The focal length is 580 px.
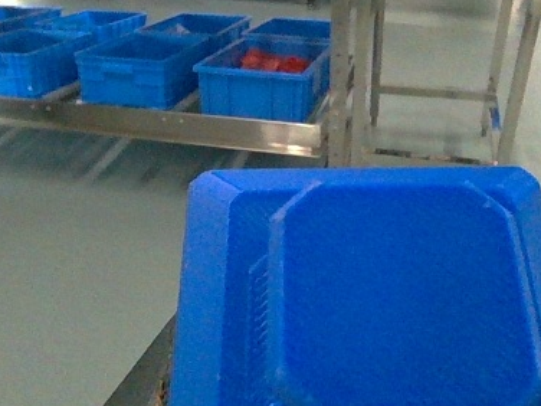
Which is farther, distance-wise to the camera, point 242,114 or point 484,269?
point 242,114

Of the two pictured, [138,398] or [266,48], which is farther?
[266,48]

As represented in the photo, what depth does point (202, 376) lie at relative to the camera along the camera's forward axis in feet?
0.215

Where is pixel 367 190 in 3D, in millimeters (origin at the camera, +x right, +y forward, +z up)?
(12, 69, 1)

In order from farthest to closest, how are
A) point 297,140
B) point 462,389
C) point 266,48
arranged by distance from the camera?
point 266,48, point 297,140, point 462,389

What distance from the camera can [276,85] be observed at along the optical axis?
1724 mm

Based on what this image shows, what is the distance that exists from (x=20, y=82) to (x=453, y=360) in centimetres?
211.7

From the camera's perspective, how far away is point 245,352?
0.066m

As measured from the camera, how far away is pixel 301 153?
1.788m

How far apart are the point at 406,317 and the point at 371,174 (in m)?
0.019

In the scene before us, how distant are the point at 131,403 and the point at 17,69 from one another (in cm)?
208.0

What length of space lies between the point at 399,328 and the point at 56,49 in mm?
2167

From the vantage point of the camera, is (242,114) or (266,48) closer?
(242,114)

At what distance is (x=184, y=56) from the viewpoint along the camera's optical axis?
1969 mm

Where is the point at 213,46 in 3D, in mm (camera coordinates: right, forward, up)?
(-212, 2204, 593)

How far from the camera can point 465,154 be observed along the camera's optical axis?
2.265 meters

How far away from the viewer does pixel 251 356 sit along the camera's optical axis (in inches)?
2.60

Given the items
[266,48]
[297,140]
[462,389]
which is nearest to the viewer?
[462,389]

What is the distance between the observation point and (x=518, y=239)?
68mm

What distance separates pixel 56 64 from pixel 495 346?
217.5 centimetres

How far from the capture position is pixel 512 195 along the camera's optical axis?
0.071 m

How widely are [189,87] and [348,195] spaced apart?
201.9 cm

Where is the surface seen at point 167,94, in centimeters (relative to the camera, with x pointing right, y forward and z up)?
(-33.1, 190.3, 35.4)
